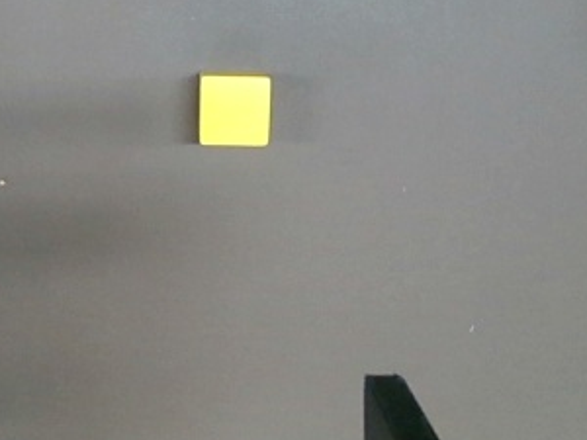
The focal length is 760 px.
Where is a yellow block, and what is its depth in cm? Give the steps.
Location: (233, 98)
Opposite edges: (200, 109), (270, 109)
Apparent size = 270 - 200 = 70 px
Real size ≈ 4.9 cm
Distance from the camera = focal length · real size / apparent size = 760 · 4.9 / 70 = 53.2 cm
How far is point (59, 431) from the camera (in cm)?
61.8
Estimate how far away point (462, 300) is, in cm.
60.0
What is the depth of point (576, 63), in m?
0.57
